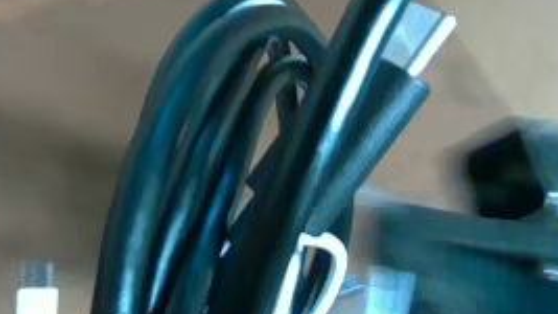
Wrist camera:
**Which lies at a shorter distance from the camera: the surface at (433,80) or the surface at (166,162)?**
the surface at (166,162)

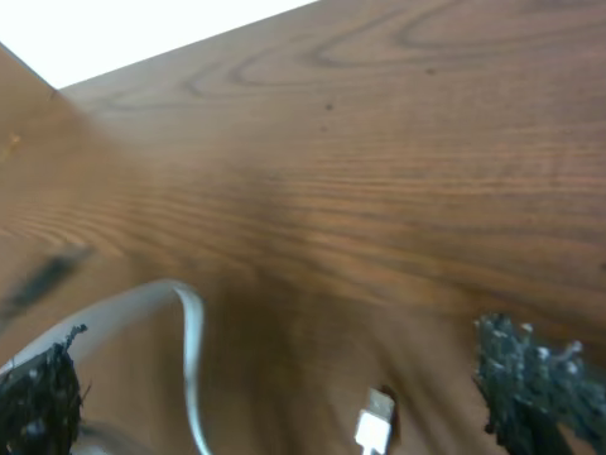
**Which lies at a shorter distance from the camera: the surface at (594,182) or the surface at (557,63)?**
the surface at (594,182)

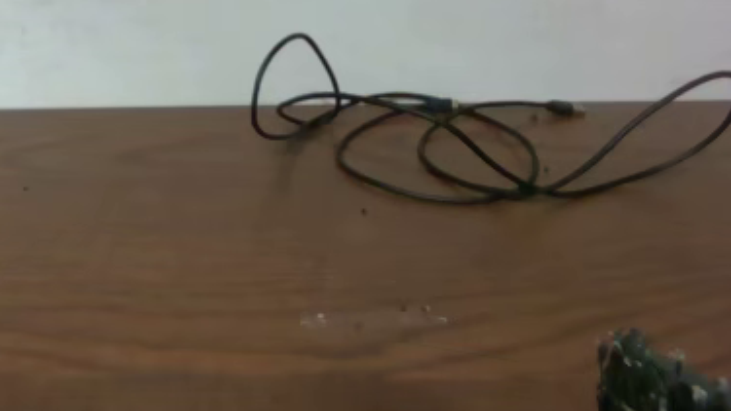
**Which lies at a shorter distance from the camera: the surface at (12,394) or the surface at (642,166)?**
the surface at (12,394)

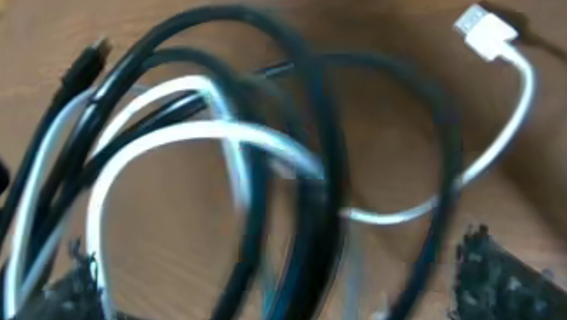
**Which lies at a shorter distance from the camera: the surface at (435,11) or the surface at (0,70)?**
the surface at (435,11)

